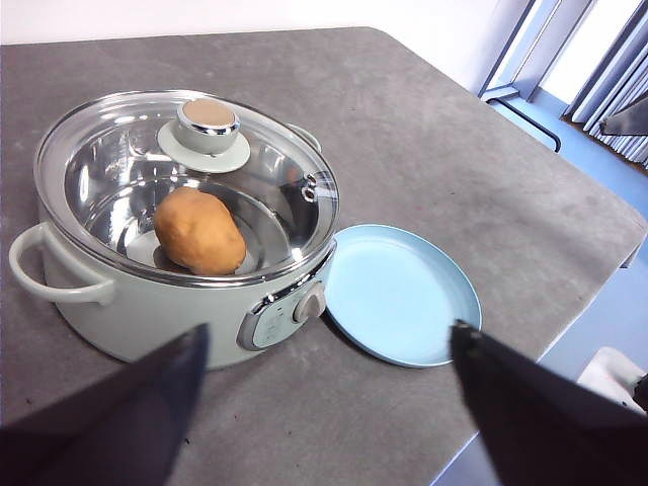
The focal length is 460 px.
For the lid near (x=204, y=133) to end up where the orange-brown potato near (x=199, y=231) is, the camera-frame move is 1.6 centimetres to the left, 7.1 centimetres down and 4.6 centimetres forward.
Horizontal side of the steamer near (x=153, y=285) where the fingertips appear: right
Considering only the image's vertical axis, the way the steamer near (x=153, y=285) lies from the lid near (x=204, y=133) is down.
